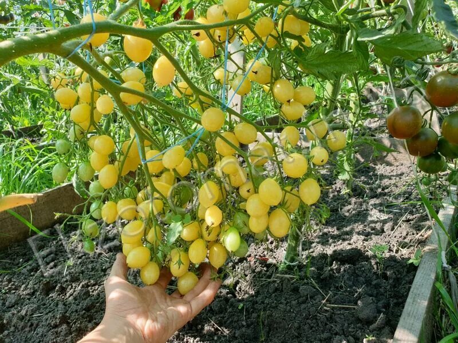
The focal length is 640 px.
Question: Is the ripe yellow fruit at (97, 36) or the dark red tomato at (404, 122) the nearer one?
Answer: The ripe yellow fruit.

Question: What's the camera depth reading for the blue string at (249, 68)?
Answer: 33.4 inches.

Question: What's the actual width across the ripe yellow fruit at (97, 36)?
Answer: 1.3 inches.

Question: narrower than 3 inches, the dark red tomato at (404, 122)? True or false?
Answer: True.

